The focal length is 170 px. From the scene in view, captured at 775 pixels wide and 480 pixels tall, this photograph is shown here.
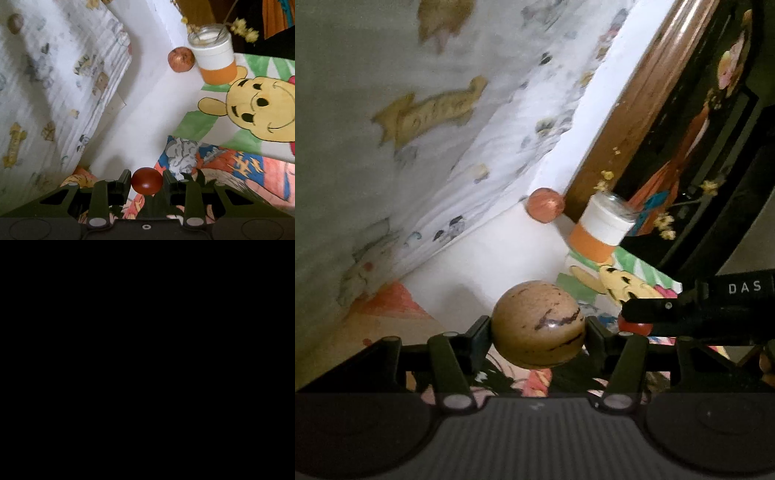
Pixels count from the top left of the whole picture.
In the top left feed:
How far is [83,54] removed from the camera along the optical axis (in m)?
0.25

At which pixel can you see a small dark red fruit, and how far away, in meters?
(147, 180), 0.136 meters

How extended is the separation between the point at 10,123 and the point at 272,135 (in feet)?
1.28

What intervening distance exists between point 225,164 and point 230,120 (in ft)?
0.28

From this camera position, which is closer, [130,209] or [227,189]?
[227,189]

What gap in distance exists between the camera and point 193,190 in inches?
3.17

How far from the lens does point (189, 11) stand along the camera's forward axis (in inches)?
12.55

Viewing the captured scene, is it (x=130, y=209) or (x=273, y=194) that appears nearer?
(x=273, y=194)

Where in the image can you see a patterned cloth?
(33, 81)

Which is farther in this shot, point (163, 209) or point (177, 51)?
point (177, 51)

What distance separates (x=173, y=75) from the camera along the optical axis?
417 millimetres

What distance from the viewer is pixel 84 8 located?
0.23 m

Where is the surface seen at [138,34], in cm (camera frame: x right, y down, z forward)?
(-2.1, -20.5, 35.8)

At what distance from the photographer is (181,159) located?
244mm

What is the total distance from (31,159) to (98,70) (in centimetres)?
19.1

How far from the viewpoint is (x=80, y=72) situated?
0.25m

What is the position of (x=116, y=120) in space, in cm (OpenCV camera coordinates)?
(-7.0, 0.0, 36.8)

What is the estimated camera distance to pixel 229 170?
0.19 m

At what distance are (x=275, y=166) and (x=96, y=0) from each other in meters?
0.38
